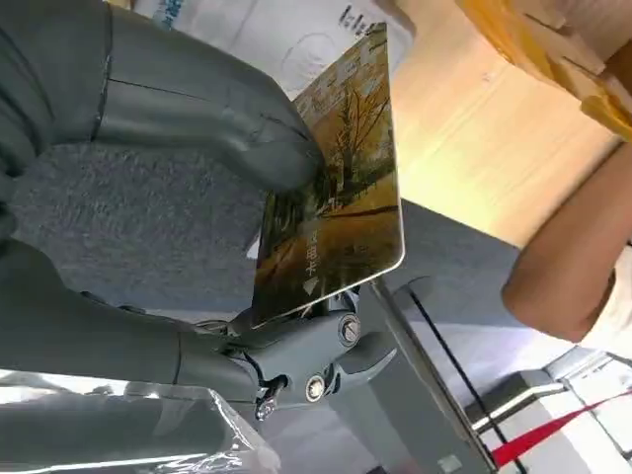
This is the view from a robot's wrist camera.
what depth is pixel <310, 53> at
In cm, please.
Estimated at 19.3 cm.
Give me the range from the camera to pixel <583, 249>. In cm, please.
About 43.4 cm from the camera.
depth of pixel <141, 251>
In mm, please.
Maybe 1275 mm.
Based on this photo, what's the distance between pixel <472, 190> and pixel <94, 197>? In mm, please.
I get 1001 mm.
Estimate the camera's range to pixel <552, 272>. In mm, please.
The camera is 460 mm from pixel <552, 272>.
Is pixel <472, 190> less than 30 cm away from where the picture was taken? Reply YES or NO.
NO
